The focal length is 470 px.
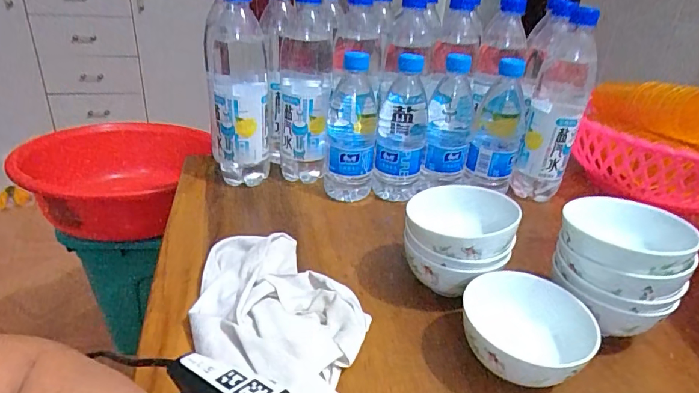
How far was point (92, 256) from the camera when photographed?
2.525ft

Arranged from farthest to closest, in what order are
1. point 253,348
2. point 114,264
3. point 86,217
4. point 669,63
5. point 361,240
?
point 669,63, point 114,264, point 86,217, point 361,240, point 253,348

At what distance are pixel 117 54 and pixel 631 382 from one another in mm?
2199

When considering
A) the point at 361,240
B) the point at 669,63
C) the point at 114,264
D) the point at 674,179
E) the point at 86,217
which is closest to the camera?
the point at 361,240

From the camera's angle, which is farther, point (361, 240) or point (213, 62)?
point (213, 62)

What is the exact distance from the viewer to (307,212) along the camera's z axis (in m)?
0.567

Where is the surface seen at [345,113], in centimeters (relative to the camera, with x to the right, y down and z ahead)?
(-0.5, -10.8, 60.9)

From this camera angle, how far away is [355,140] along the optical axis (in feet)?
1.853

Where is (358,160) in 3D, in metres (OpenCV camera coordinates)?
(0.011, -0.044, 0.562)

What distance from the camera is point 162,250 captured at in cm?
48.3

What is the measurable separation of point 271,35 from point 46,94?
6.697 feet

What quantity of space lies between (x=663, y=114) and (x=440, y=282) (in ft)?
1.403

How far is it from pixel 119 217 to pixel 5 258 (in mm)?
1403

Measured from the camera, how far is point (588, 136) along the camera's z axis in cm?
63.6

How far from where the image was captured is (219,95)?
57.5 centimetres

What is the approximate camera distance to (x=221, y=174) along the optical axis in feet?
2.038

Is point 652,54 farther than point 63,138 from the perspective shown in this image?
Yes

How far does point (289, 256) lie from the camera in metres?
0.467

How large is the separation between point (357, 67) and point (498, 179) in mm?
239

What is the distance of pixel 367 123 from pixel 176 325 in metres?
0.335

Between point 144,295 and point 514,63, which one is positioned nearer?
point 514,63

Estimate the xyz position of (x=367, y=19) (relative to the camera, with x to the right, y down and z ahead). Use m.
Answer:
(0.024, -0.236, 0.621)

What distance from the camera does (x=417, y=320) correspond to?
1.358ft
